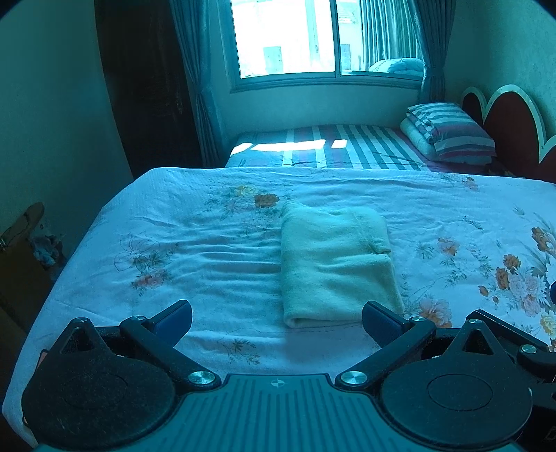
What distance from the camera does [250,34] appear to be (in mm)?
1648

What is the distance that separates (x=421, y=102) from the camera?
1.728 m

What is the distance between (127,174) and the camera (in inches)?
90.44

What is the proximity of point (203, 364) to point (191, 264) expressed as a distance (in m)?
0.207

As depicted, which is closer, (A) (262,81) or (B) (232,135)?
(A) (262,81)

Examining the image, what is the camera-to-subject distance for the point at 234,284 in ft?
1.431

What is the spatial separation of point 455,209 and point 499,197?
0.232 metres

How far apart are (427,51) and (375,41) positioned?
5.077ft

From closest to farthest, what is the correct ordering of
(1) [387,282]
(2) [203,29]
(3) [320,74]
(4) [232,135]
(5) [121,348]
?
1. (5) [121,348]
2. (1) [387,282]
3. (2) [203,29]
4. (3) [320,74]
5. (4) [232,135]

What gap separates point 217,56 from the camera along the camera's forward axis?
1.653 metres

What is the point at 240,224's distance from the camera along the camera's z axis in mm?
566

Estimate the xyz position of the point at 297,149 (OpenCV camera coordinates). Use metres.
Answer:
(0.122, -0.611, 1.653)

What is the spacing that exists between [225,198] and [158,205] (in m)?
0.183

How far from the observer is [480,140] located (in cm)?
118.6

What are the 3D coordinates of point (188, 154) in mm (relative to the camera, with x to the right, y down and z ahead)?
(-835, -809, 2219)

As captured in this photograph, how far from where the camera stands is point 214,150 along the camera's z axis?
2029 mm

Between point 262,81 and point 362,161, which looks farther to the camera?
point 262,81

